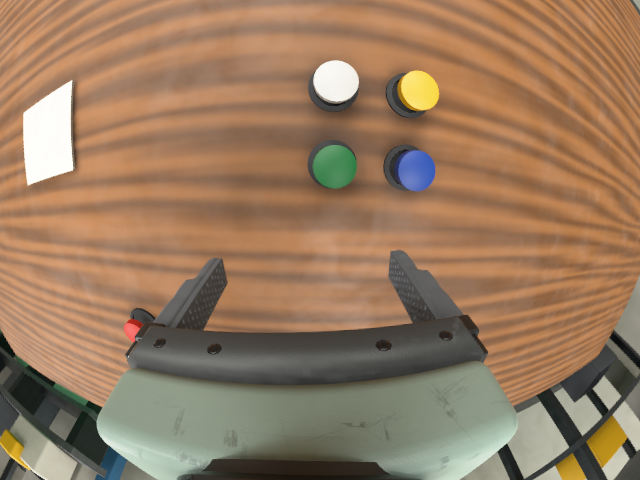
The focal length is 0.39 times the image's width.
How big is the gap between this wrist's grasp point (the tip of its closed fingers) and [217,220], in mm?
93

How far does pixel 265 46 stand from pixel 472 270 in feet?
0.93

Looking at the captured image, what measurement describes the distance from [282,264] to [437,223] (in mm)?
144

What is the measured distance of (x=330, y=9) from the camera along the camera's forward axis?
138 mm

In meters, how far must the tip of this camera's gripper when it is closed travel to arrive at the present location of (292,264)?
0.06

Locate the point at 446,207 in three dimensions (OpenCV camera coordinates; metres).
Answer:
(0.113, -0.029, 0.203)

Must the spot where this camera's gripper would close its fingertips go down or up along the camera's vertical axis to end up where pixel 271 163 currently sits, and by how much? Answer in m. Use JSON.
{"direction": "up", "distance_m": 0.078}

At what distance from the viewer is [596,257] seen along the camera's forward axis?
9.48 inches

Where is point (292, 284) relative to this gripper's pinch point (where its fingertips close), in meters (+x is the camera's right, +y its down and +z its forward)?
(-0.016, 0.022, 0.062)

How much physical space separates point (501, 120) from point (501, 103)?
0.67 inches

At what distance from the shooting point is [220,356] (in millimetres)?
63

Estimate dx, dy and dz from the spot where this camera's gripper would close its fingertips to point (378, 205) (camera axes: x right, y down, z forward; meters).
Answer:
(0.057, -0.047, 0.038)

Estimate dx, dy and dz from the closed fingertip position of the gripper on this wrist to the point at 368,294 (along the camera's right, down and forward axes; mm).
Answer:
(55, 34, 69)

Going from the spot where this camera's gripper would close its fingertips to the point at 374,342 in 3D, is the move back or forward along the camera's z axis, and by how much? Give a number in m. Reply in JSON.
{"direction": "back", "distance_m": 0.094}

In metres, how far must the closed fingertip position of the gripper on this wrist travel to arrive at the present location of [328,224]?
0.06

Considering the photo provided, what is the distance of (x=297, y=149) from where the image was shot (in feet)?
0.60

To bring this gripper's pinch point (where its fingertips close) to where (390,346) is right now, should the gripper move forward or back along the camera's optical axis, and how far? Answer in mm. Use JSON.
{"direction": "back", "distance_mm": 97}

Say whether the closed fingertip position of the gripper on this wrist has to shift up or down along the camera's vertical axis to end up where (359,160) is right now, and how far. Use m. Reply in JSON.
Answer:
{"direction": "up", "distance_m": 0.080}

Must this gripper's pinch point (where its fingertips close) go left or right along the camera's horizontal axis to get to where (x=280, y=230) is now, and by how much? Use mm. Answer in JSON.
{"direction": "left", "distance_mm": 24}

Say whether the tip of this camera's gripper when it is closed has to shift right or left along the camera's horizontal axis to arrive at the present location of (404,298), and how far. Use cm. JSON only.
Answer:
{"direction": "right", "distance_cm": 5.7}
